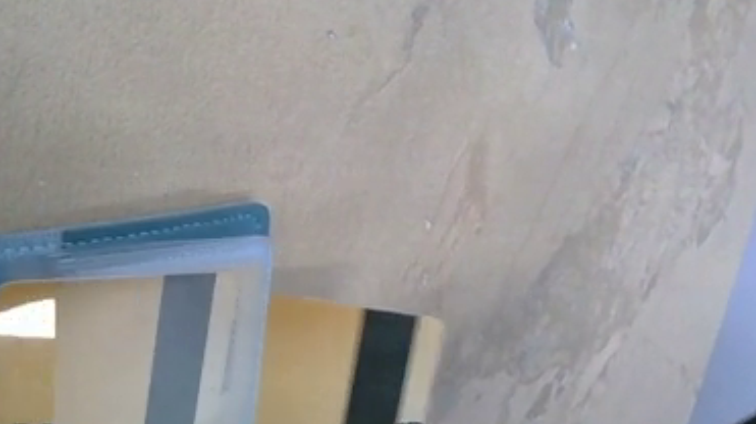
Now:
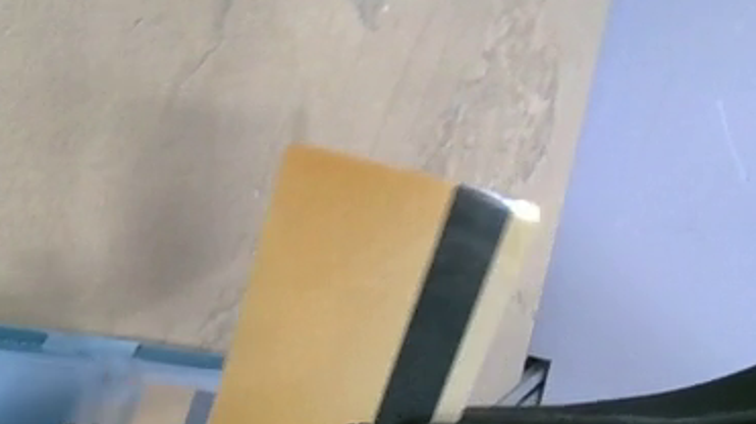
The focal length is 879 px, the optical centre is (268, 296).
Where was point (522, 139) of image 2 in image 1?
[700, 200]
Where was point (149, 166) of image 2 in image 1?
[326, 182]
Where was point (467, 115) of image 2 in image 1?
[646, 167]
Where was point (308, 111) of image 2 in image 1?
[487, 144]
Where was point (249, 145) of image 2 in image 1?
[425, 173]
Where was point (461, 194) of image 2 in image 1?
moved
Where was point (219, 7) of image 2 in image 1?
[409, 26]
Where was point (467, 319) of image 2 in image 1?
moved
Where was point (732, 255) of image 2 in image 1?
out of view
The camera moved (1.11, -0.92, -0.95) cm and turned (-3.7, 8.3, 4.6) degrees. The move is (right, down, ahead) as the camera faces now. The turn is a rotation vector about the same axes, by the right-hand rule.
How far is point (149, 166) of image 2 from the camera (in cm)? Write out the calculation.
In image 1: (326, 182)
Lens distortion: small
Without the rotation = (326, 182) rotated by (3.7, -8.3, -4.6) degrees = (187, 124)
Disparity in y = 124 - 166 = -42 px
Pixels from centre = 124 - 296 = -172 px
Depth = (focal length * move down - pixels from centre * move ahead) / disparity = (879 * (-0.92) - (-172) * (-0.95)) / (-42) = (-808.68 - 163.4) / (-42) = -972.08 / (-42) = 23.1 cm
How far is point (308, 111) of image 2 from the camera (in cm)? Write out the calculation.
In image 1: (487, 144)
Lens distortion: small
Without the rotation = (487, 144) rotated by (3.7, -8.3, -4.6) degrees = (343, 77)
Disparity in x = 343 - 308 = 35 px
Pixels from centre = 343 - 268 = 75 px
Depth = (focal length * move right - pixels from centre * move ahead) / disparity = (879 * 1.11 - 75 * (-0.95)) / 35 = (975.69 - (-71.25)) / 35 = 1046.94 / 35 = 29.9 cm
